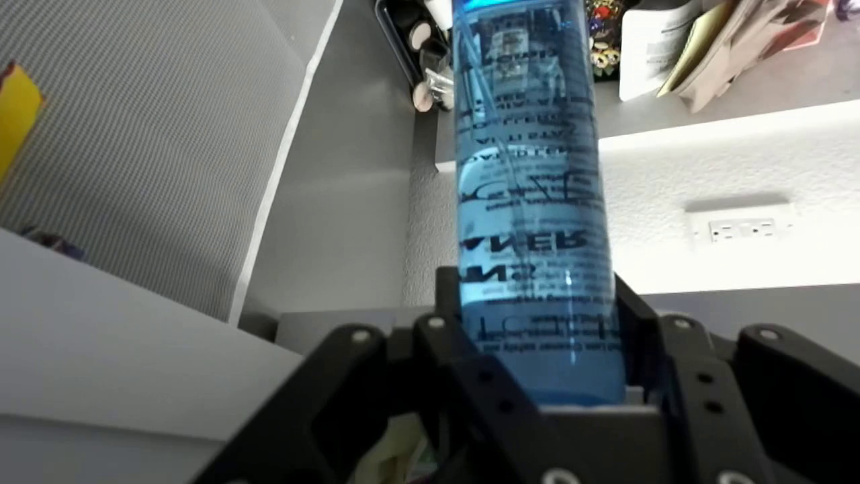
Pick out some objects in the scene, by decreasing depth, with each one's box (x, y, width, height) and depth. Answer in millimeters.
1. white paper tag: [619, 0, 83, 101]; 606 mm
2. white electrical outlet: [687, 203, 108, 44]; 599 mm
3. yellow object: [0, 63, 42, 117]; 215 mm

